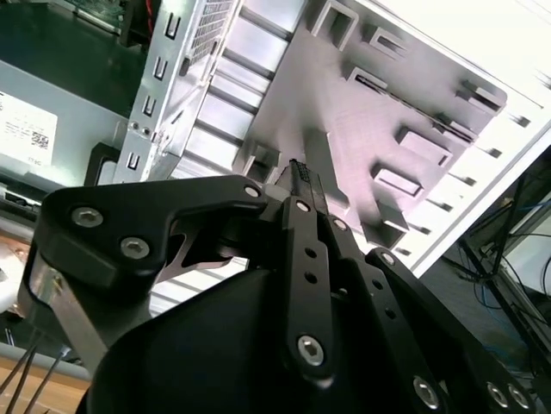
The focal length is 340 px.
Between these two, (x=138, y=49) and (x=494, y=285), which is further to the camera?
(x=494, y=285)

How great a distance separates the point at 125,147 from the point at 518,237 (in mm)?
1468

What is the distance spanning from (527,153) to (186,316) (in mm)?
432

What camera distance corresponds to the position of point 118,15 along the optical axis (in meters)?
0.300

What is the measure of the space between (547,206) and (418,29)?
1.221 meters

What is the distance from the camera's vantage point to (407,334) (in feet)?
0.258

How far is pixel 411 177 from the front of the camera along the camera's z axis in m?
0.384

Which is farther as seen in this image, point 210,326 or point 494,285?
point 494,285

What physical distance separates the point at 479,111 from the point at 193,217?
1.155ft

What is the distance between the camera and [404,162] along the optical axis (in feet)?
1.231

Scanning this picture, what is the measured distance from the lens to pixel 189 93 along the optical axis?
9.73 inches

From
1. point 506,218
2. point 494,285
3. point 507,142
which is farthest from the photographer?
point 506,218

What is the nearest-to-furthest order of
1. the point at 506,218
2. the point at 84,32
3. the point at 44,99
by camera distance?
the point at 44,99 < the point at 84,32 < the point at 506,218

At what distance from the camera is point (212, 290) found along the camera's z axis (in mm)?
78

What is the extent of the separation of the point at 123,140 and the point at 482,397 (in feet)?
0.699

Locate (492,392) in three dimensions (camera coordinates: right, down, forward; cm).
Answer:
(4.9, 4.2, 7.6)

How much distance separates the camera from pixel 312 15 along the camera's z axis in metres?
0.304

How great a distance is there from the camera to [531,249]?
4.243 feet

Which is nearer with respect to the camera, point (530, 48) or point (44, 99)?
point (44, 99)

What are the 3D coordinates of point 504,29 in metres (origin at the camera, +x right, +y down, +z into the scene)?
(0.211, -0.160, 0.308)

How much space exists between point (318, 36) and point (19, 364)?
711 mm

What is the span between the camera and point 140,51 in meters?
0.314

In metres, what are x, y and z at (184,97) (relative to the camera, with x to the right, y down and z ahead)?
(-0.062, -0.074, 0.234)
